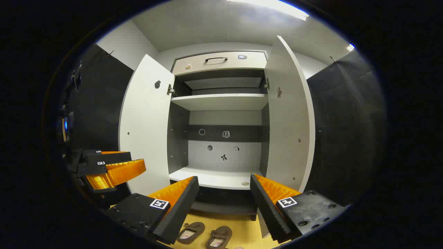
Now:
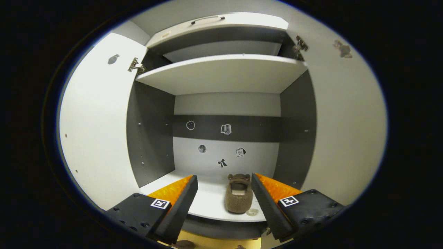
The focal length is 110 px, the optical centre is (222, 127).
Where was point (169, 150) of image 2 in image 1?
[185, 149]
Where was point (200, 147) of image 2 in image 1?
[209, 146]
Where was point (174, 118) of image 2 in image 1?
[189, 127]
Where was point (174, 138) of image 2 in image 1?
[189, 141]
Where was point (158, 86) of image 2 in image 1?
[181, 104]
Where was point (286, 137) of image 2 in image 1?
[264, 138]
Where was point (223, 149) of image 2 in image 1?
[224, 147]
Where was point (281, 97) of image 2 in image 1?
[262, 112]
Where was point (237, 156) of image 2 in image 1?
[234, 152]
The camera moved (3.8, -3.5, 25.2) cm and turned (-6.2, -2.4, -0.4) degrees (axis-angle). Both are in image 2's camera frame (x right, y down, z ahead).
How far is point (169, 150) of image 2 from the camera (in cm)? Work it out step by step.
In image 1: (185, 149)
Lens distortion: too large to triangulate
Depth by eye: about 48.0 cm
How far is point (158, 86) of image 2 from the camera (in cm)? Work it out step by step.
In image 1: (181, 104)
Lens distortion: too large to triangulate
Depth by eye: about 34.8 cm
